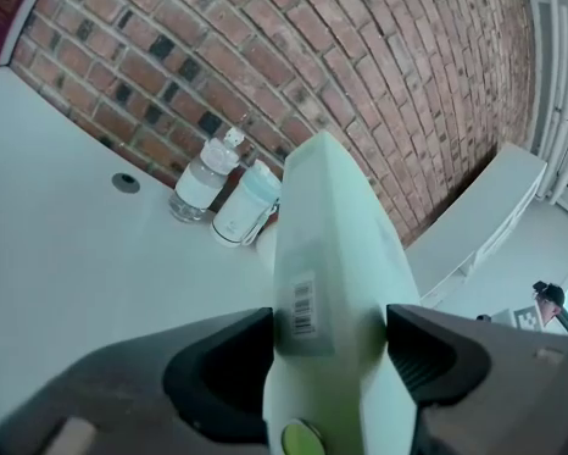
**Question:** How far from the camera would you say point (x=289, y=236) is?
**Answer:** 10.7 cm

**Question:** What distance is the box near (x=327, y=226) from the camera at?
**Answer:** 9.4 cm

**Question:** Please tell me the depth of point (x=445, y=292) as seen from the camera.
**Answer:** 96.3 cm

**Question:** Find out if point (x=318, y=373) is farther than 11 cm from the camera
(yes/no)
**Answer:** no

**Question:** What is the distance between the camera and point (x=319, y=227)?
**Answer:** 9.6 cm

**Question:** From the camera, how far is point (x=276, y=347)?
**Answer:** 8.6 cm

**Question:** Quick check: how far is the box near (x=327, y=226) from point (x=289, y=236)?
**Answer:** 2.4 cm

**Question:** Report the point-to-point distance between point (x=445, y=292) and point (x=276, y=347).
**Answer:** 149.8 cm

